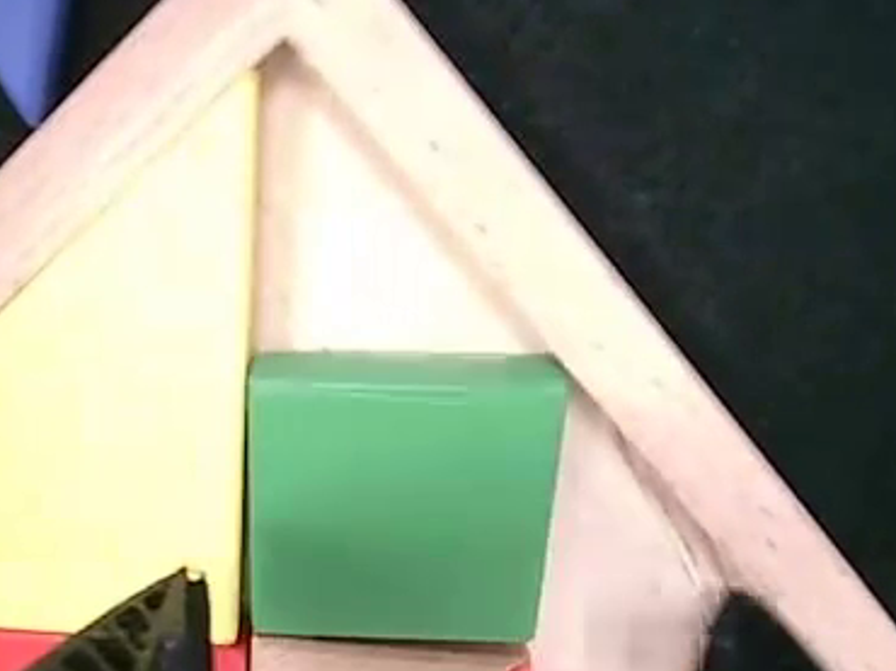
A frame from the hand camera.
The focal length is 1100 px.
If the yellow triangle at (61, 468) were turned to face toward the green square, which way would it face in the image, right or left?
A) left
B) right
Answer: B)
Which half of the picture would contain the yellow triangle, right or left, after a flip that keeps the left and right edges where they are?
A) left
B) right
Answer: A)
